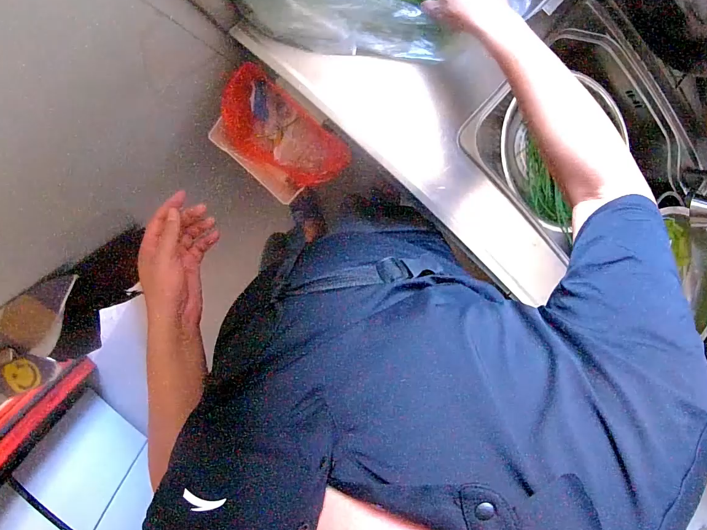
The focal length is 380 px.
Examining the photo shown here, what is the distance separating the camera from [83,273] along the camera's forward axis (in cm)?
61.3

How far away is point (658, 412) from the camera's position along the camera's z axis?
14.2 centimetres

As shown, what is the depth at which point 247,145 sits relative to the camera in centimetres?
68.8

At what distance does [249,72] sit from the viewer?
599 mm

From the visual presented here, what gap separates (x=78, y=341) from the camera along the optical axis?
650 mm

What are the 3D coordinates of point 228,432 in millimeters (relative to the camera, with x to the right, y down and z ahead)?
(-89, 121, 241)

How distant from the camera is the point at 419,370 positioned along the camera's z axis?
0.234 metres

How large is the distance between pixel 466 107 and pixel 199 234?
0.448 metres

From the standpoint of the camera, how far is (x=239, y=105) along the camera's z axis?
2.098ft

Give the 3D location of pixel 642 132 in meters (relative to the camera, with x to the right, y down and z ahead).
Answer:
(0.633, -0.270, 0.606)

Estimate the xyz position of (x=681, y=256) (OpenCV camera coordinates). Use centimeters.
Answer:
(76.6, 0.5, 63.5)

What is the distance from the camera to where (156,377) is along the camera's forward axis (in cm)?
36.8

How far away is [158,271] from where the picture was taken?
0.372 meters
